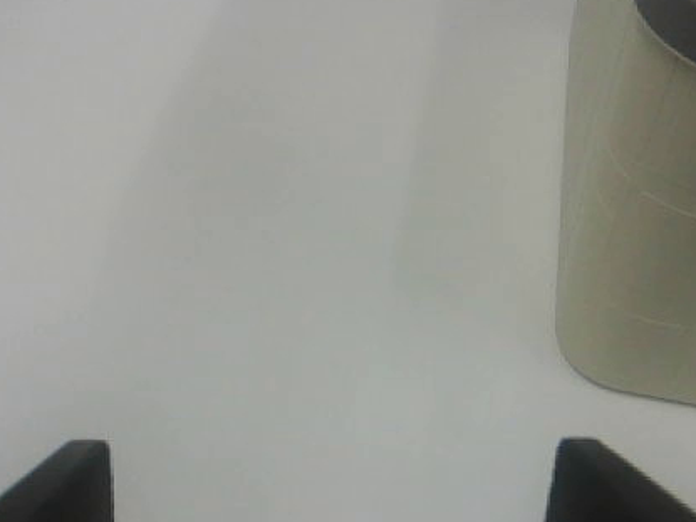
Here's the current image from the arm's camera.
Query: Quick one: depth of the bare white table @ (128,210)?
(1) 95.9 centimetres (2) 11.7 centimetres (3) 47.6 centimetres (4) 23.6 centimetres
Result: (3) 47.6 centimetres
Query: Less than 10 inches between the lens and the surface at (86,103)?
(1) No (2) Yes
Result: (1) No
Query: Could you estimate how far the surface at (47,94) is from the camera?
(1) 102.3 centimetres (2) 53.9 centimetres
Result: (2) 53.9 centimetres
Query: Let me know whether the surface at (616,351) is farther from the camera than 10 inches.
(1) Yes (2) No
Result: (1) Yes
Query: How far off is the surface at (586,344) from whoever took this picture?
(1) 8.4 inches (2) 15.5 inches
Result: (2) 15.5 inches
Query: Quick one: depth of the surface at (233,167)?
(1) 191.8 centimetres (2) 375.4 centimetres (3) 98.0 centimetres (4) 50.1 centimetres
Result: (4) 50.1 centimetres
